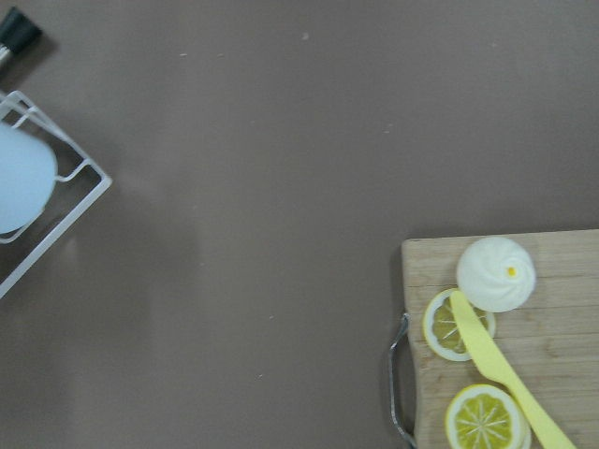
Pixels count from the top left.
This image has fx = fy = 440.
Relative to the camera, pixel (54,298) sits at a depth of 0.375 m.
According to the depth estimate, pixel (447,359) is 0.344 m from the camera.
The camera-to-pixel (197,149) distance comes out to 0.394 m.
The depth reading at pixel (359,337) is 0.364 m.
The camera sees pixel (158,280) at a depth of 0.376 m.
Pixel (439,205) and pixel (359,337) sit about 0.133 m from each other.
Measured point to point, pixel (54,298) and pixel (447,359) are 0.332 m apart.
